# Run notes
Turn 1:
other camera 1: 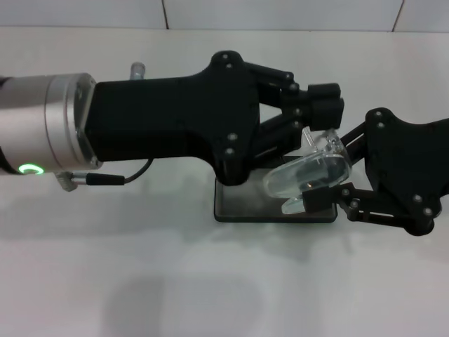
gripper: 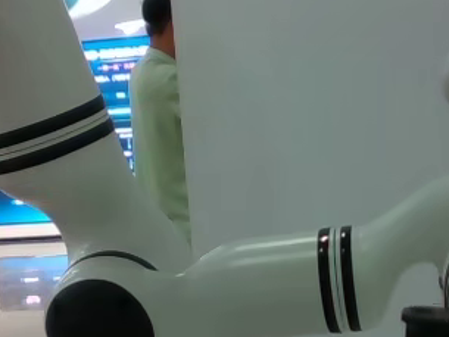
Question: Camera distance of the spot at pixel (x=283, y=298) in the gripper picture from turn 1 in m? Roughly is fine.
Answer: 0.48

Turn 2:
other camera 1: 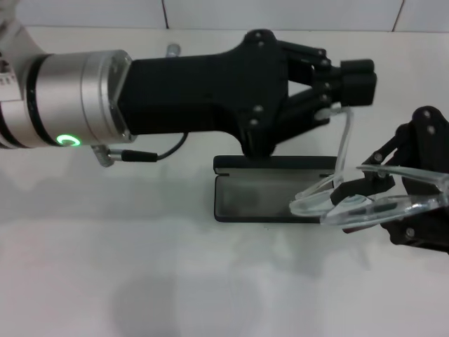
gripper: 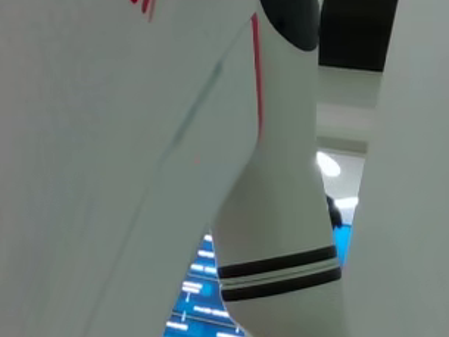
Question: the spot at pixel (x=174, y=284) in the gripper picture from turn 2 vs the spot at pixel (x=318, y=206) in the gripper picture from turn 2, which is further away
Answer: spot at pixel (x=318, y=206) in the gripper picture from turn 2

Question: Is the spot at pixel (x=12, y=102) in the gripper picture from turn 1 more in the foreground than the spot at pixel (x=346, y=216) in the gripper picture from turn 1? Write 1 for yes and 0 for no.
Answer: 1

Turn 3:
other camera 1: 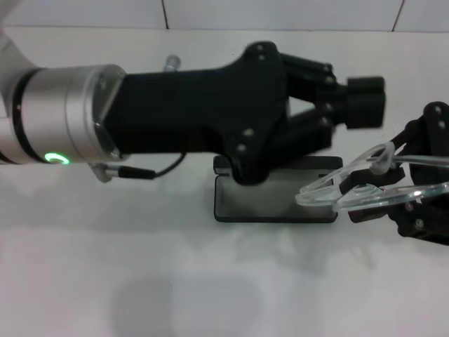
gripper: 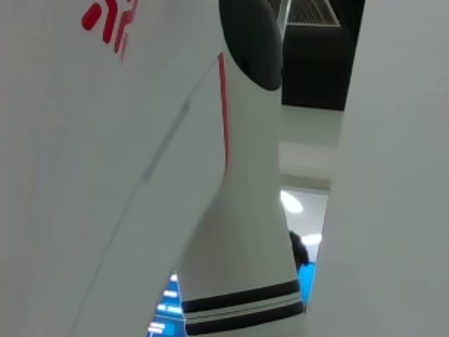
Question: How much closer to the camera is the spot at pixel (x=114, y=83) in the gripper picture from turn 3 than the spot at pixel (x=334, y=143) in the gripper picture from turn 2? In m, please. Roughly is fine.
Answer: 3.09

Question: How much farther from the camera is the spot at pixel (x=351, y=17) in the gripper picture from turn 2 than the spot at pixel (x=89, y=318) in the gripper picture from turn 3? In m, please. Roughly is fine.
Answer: 3.38

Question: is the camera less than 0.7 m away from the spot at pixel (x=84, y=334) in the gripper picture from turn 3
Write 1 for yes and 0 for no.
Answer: 1

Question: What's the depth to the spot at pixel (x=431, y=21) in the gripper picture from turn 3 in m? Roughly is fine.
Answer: 0.89

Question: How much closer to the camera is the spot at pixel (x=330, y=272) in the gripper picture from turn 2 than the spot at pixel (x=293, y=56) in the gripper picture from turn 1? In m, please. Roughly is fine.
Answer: 0.30

